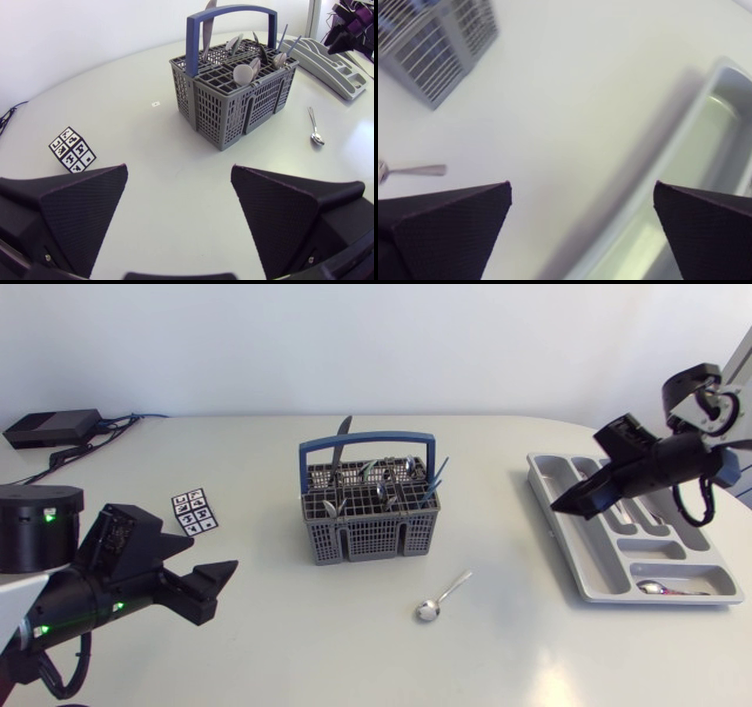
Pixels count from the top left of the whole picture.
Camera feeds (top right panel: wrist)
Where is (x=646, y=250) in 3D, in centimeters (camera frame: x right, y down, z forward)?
(7.8, 11.1, 20.9)

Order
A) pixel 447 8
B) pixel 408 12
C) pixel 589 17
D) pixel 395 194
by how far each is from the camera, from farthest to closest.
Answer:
pixel 589 17
pixel 395 194
pixel 447 8
pixel 408 12

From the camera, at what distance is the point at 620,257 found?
20.8cm

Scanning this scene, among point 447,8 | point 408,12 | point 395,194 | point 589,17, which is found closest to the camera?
point 408,12

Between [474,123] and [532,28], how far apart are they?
160mm

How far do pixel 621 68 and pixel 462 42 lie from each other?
0.654ft

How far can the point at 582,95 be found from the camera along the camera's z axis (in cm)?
27.2

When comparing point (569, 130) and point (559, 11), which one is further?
point (559, 11)

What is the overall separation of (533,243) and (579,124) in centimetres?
13.4

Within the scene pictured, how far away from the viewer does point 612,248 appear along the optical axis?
211 millimetres

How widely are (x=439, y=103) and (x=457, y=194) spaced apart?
0.787 feet

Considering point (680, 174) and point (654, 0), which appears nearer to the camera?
point (680, 174)

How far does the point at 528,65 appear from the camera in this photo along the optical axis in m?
0.288

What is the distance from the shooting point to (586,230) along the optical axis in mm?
220

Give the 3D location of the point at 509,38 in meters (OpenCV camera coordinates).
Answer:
(-0.080, -0.140, 0.306)

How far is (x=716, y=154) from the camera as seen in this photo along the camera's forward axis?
0.788 ft

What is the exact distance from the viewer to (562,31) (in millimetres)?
309

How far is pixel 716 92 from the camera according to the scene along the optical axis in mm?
256

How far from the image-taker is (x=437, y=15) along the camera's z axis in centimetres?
19.1

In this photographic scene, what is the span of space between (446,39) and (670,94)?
0.272 meters

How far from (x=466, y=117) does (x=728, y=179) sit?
0.976ft

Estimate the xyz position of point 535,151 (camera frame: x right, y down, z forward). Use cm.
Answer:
(-3.1, 1.2, 25.0)

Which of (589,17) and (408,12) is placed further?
(589,17)
